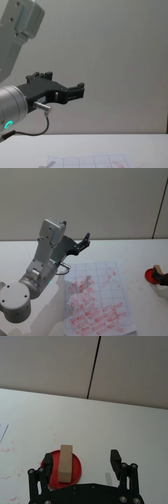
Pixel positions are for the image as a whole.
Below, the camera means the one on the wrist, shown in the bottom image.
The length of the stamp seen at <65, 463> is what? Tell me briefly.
Roughly 54 mm at its longest.
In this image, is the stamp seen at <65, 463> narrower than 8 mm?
No
